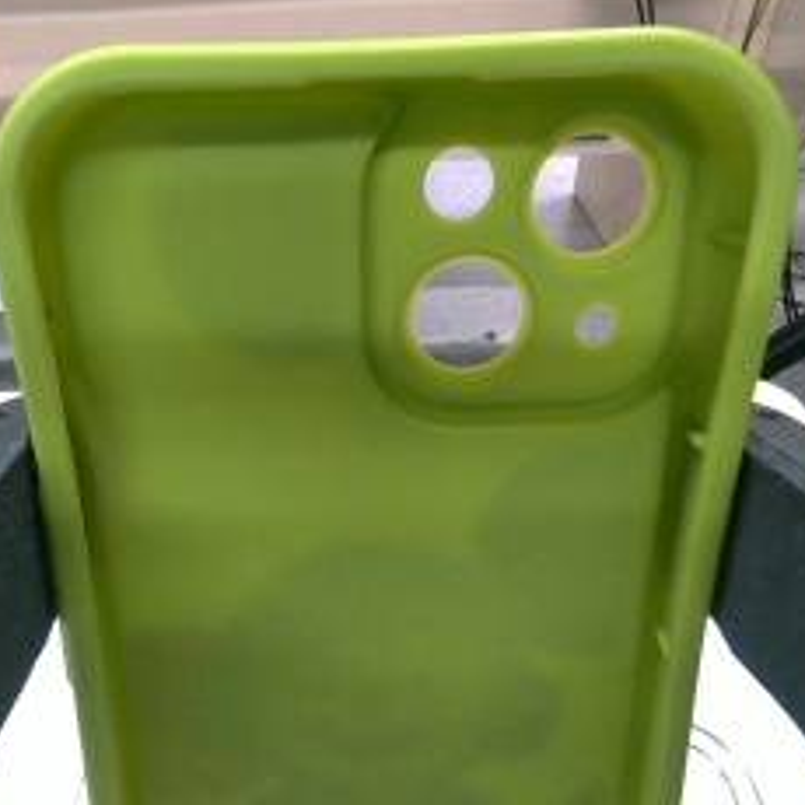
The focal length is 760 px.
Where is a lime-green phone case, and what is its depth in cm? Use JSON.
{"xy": [390, 474], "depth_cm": 8.3}
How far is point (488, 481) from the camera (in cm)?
8.3
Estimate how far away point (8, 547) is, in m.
0.071
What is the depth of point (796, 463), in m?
0.072
